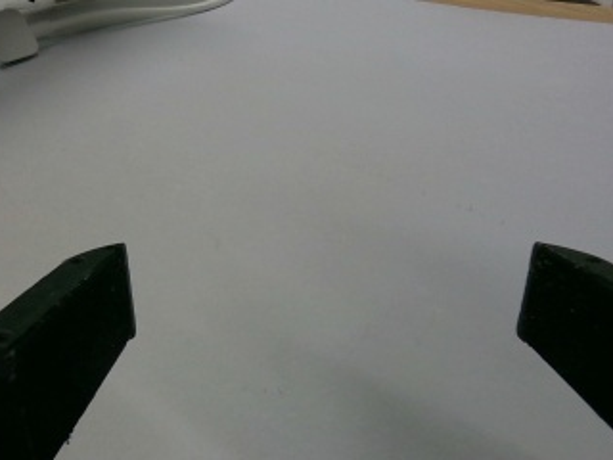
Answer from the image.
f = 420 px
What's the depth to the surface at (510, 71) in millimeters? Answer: 276 millimeters
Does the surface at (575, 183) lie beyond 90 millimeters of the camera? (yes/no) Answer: yes
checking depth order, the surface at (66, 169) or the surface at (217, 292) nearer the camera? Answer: the surface at (217, 292)
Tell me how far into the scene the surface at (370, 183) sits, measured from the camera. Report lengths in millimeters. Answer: 210 millimeters
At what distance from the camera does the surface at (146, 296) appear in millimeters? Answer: 170 millimeters
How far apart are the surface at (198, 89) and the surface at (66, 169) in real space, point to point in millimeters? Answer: 105 millimeters
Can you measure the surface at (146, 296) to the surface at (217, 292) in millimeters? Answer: 30 millimeters
